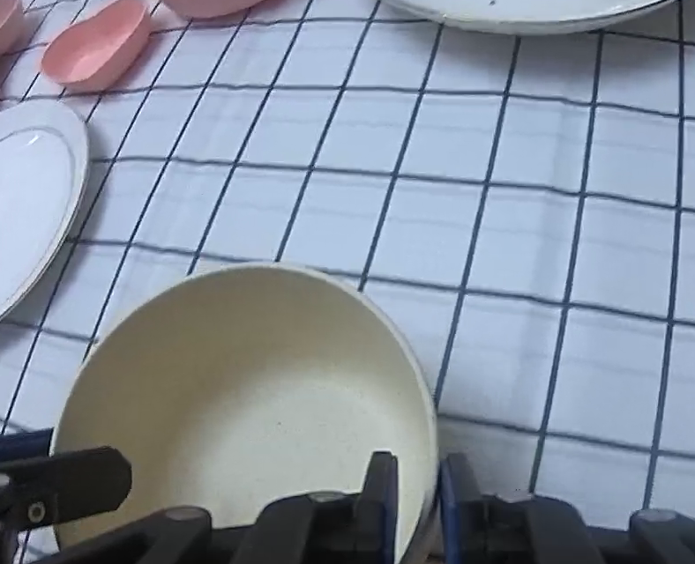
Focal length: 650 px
The real-world distance between point <19, 467> and point <267, 32> is approximately 10.5 inches.
The real-world distance between point <302, 405> and point <511, 375> is approximately 2.9 inches.
The real-world distance between point <310, 52> and point <237, 468> is approximately 8.5 inches.
